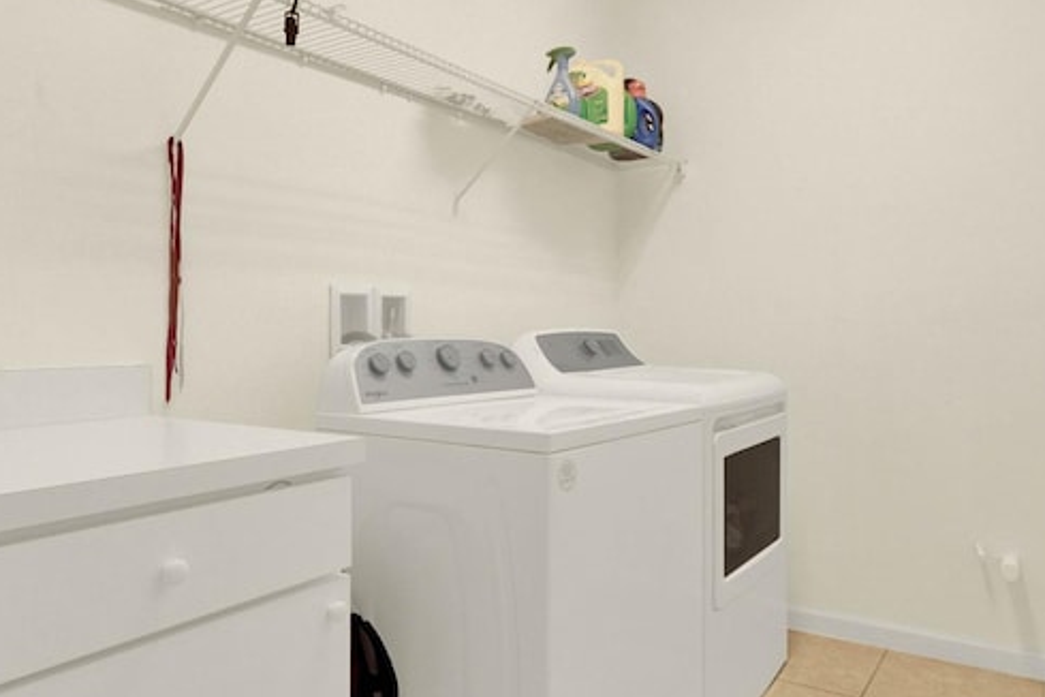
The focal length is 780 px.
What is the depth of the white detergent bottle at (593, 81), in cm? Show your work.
Edges: (608, 59), (609, 132)
Actual span: about 21.7 cm
Span in the image = sqrt((609 - 608)^2 + (132 - 59)^2) = 73 px
Depth = focal length * actual span / span in the image = 780 * 21.7 / 73 = 231.9 cm
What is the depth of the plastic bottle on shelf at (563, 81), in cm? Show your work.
Edges: (563, 46), (569, 113)
Actual span: about 18.7 cm
Span in the image = sqrt((569 - 563)^2 + (113 - 46)^2) = 67 px
Depth = focal length * actual span / span in the image = 780 * 18.7 / 67 = 217.7 cm
